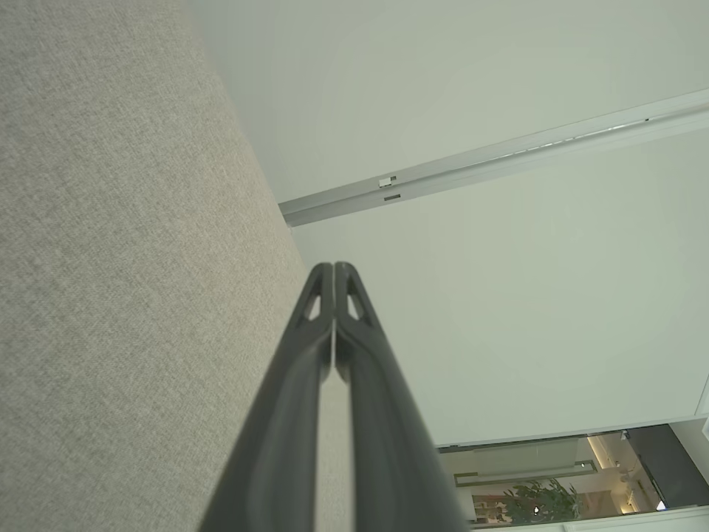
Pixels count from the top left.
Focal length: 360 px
Q1. Range to the spot at (35, 139) in centimeters? Format: JSON
A1. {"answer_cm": 13.4}

Q2. Range to the spot at (444, 312) in centimeters? Format: JSON
A2. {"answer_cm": 87.1}

Q3. Could you estimate how far the spot at (572, 37) is from the camera in centimeters? Format: JSON
A3. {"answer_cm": 52.7}

Q4. Which sits further from the lens, the spot at (252, 351) or the spot at (482, 77)? Format: JSON
A4. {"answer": "spot at (482, 77)"}

Q5. Given 60 cm, is the spot at (424, 349) nearer the camera than that? Format: JSON
A5. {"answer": false}

